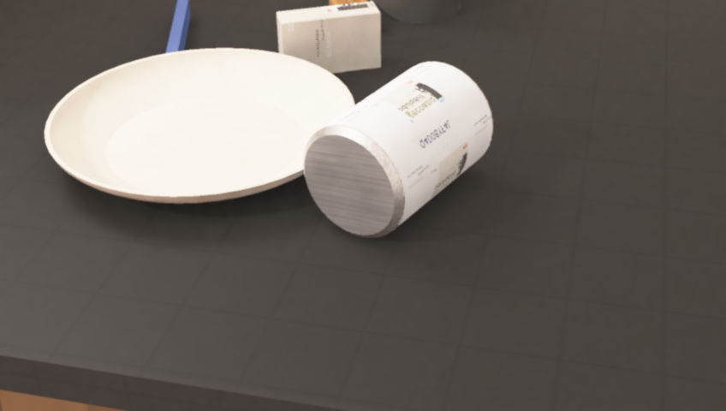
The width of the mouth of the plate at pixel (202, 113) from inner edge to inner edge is 20.4 centimeters.
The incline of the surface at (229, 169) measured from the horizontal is 0 degrees.
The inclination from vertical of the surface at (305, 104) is 65 degrees.
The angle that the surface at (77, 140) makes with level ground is 28 degrees.
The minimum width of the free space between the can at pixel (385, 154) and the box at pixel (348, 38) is 12.4 centimeters.
